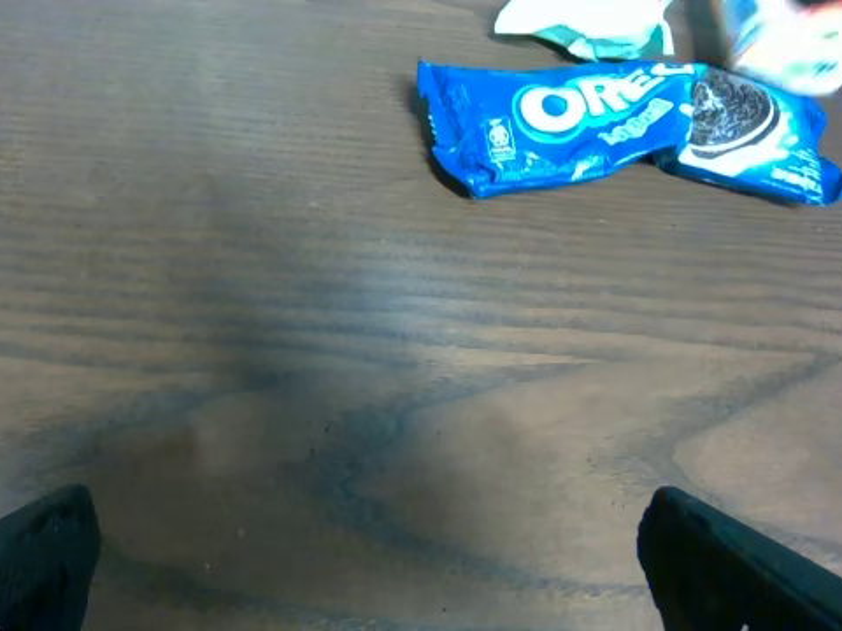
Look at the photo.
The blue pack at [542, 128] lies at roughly 21.7 centimetres from the camera.
